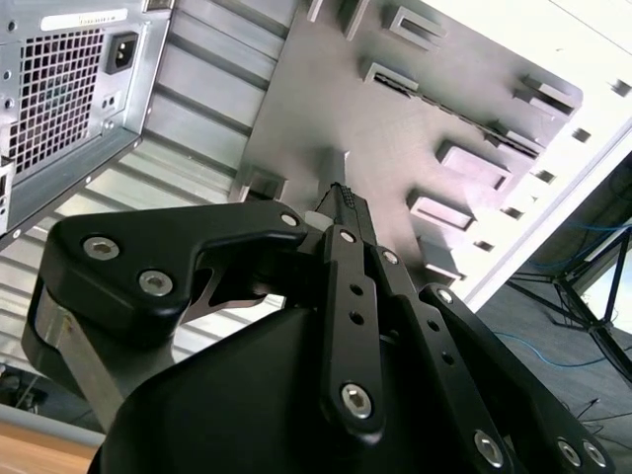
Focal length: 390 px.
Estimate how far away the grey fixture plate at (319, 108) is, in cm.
31.3
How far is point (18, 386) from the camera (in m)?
1.66
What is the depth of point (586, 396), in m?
1.76
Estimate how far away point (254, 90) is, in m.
0.30
